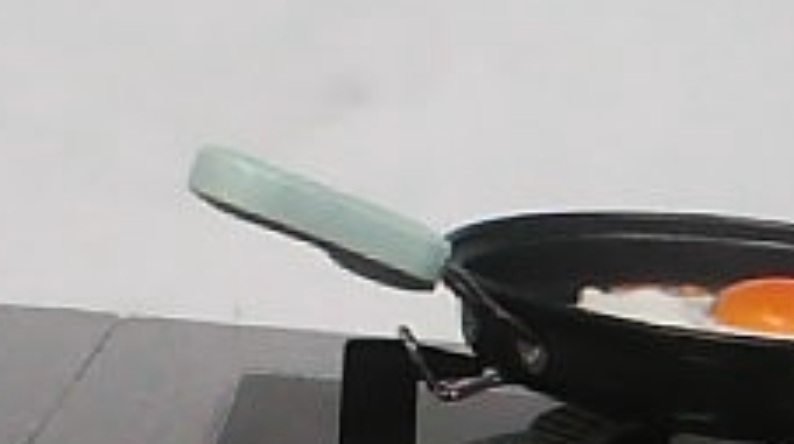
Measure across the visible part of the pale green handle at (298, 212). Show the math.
Real size ~ 6.4 cm
Edges: (190, 169), (447, 272)
Size in the image = sqrt((447 - 190)**2 + (272 - 169)**2) = 277 px
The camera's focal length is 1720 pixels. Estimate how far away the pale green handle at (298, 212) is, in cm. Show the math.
Depth = focal length * real size / size in the image = 1720 * 6.4 / 277 = 39.7 cm
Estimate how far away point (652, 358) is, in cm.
39.3
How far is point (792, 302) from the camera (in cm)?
47.1
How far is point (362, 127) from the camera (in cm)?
71.5
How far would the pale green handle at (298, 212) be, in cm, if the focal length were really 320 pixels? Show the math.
Depth = focal length * real size / size in the image = 320 * 6.4 / 277 = 7.4 cm
